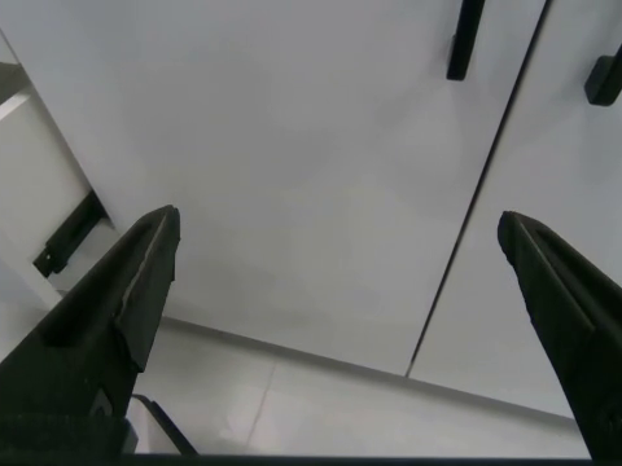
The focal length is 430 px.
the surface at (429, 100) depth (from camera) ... 29.9 centimeters
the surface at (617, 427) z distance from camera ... 7.7 centimeters
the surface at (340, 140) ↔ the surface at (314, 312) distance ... 28.1 centimeters
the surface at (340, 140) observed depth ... 34.6 centimeters
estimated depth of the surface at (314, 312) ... 56.0 centimeters
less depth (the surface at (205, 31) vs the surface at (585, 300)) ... The surface at (585, 300)
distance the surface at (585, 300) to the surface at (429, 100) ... 23.8 centimeters
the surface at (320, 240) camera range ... 44.6 centimeters
